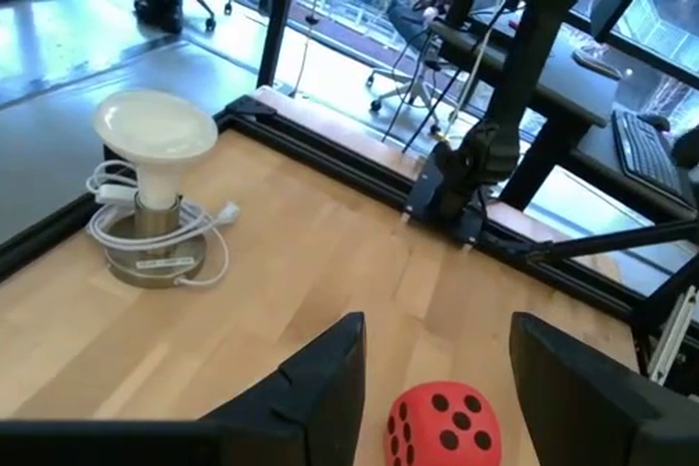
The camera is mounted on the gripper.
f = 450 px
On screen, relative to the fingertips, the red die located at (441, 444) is lower.
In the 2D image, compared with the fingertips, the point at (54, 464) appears lower.
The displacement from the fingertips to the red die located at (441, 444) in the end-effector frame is 3 cm to the right, 21 cm down and 19 cm forward.
